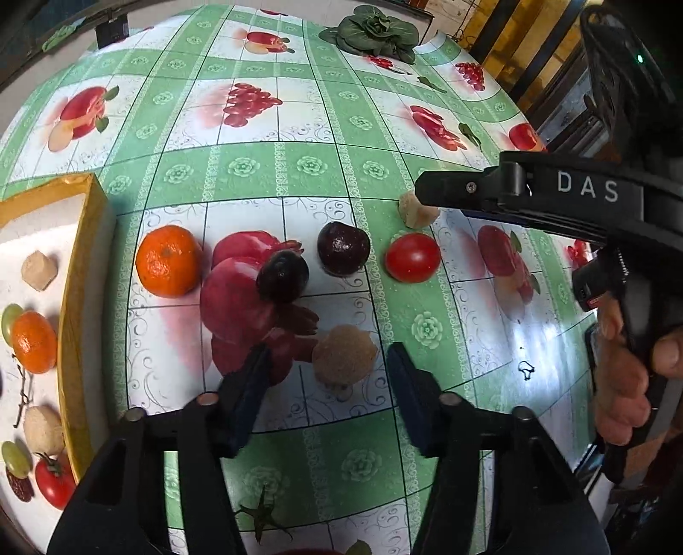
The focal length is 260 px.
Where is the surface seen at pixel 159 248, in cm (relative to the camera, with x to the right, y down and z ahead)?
(-7.9, -1.5, 10.4)

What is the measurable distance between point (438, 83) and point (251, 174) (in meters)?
0.417

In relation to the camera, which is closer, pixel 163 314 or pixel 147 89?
pixel 163 314

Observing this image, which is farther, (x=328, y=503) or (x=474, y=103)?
(x=474, y=103)

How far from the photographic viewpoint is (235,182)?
161mm

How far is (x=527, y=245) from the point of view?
21.3cm

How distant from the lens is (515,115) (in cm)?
29.0

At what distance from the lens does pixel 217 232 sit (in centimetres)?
14.5

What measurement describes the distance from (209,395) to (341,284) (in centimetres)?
9.5

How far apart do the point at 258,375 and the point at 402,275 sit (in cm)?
9.4

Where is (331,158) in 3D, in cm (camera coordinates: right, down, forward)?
(0.3, -9.4, 18.8)

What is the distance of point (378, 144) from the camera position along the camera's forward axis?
0.210 meters

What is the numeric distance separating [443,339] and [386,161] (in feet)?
0.486

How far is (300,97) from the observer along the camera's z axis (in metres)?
0.218

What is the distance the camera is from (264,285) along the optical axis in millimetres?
123

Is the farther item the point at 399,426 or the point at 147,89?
the point at 147,89

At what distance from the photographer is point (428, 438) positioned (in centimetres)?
6.3

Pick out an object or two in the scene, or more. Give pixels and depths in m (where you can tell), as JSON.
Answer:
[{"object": "round tan fruit", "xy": [345, 357], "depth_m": 0.119}, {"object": "tablecloth", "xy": [273, 167], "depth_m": 0.173}, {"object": "red tomato", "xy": [413, 258], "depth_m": 0.139}, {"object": "yellow-rimmed tray", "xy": [79, 273]}, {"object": "pale tan chunk", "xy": [416, 211], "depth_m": 0.163}]
